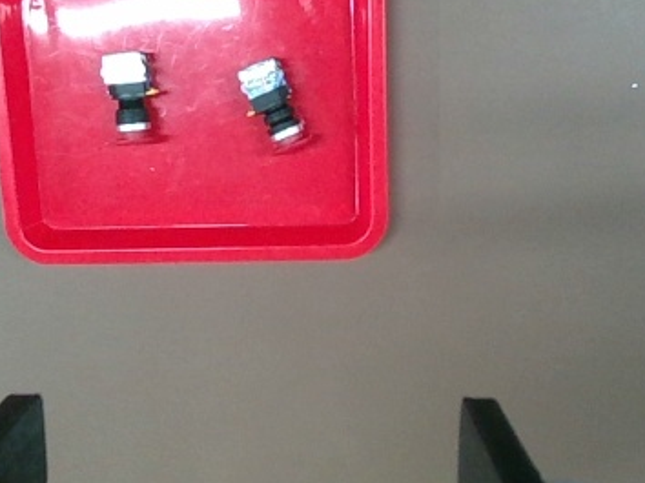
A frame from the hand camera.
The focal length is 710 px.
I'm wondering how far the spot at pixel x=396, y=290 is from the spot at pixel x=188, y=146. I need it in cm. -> roughly 22.8 centimeters
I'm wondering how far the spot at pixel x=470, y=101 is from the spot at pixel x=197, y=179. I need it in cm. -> roughly 24.9 centimeters
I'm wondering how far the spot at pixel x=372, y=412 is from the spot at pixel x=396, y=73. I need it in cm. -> roughly 31.8 centimeters
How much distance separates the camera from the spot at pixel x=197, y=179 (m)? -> roughly 0.625 meters
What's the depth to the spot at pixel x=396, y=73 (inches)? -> roughly 23.6 inches
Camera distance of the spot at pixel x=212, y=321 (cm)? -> roughly 66.3 centimeters
